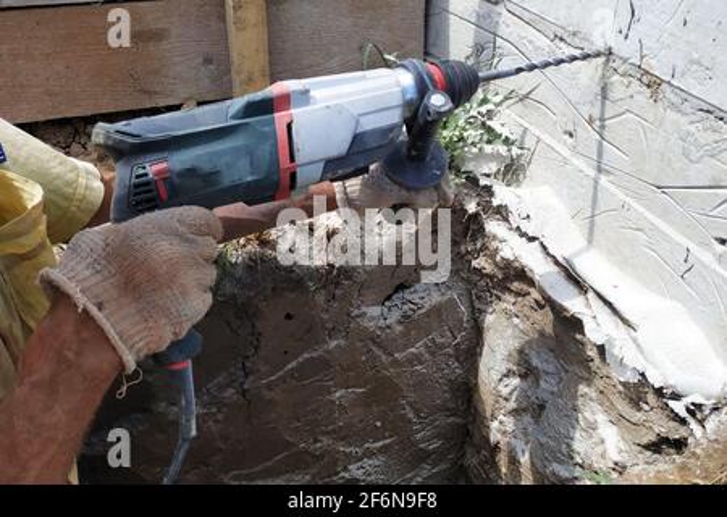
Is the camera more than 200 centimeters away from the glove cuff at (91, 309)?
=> no
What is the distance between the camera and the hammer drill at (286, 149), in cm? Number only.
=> 107.8
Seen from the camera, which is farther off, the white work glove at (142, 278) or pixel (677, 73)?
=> pixel (677, 73)
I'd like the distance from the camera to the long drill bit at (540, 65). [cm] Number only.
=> 122.0
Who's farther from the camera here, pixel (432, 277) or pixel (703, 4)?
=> pixel (432, 277)
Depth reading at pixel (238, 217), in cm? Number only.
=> 123.1
